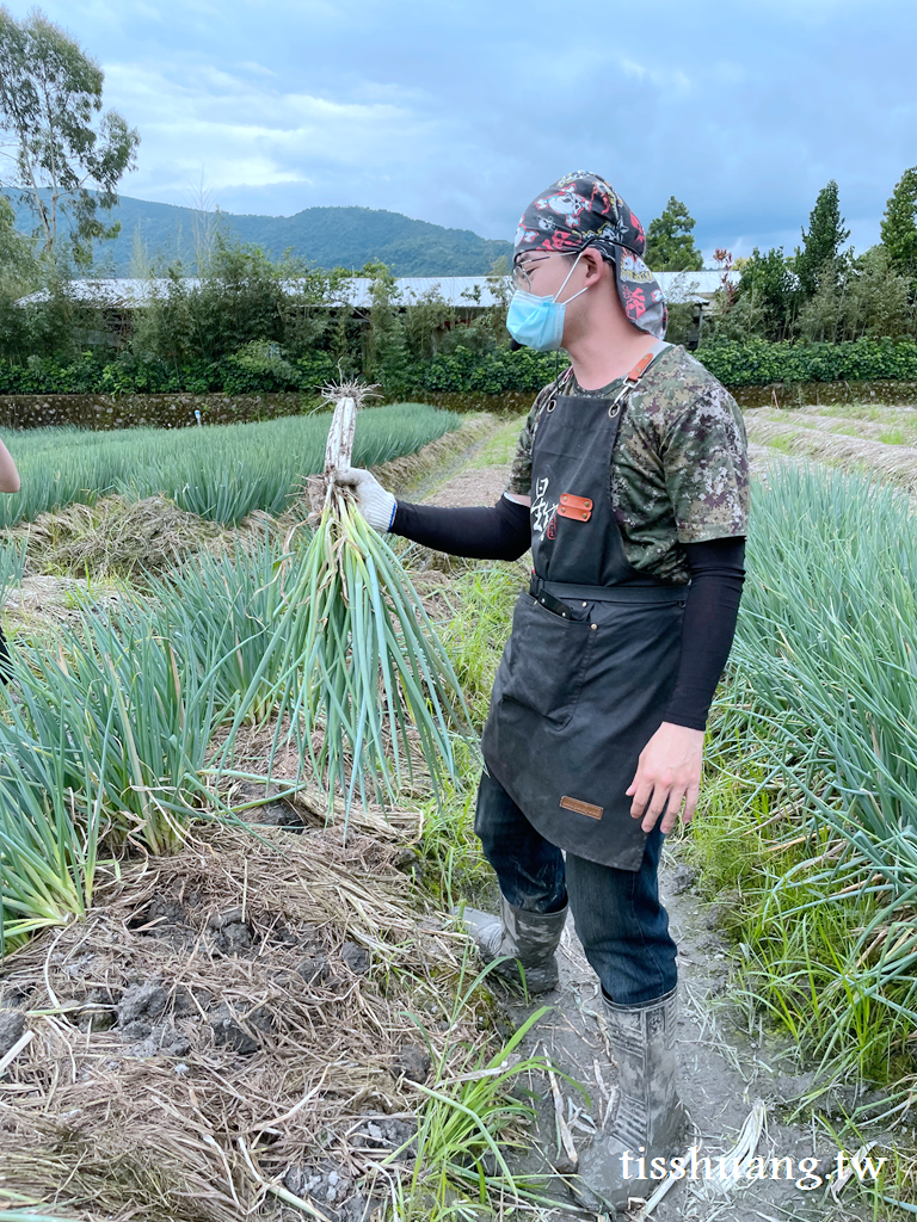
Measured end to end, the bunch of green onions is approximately 0.7 metres.
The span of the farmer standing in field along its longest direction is 1.6 metres.
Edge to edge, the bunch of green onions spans 0.3 metres.
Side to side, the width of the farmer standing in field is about 0.6 metres.
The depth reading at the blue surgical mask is 1.6 metres.
